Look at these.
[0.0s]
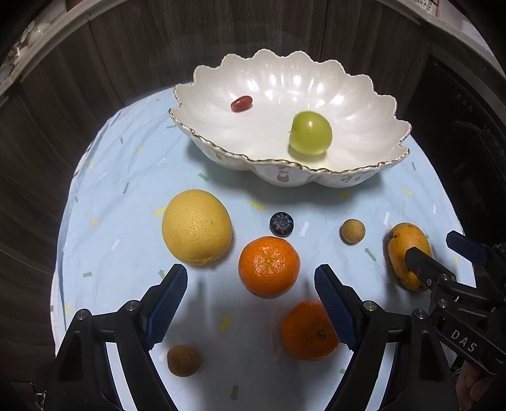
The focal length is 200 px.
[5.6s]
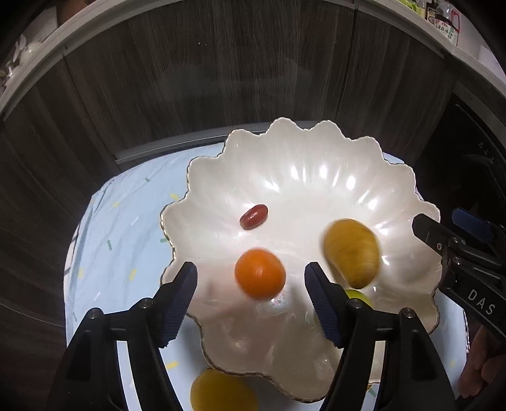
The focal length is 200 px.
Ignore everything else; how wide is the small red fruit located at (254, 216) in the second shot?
2.1 centimetres
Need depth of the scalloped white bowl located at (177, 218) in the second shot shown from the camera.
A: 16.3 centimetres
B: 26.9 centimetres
A
